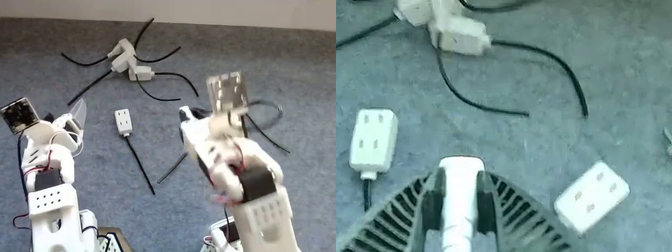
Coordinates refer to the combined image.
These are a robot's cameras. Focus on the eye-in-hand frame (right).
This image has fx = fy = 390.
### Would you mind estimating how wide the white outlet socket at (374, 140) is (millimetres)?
Roughly 35 millimetres

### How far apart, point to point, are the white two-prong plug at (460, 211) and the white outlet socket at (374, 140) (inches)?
Roughly 8.3 inches

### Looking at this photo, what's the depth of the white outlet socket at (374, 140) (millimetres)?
Roughly 310 millimetres

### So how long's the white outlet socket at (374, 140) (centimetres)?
Roughly 5.6 centimetres

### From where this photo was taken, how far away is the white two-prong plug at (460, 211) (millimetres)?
Roughly 116 millimetres

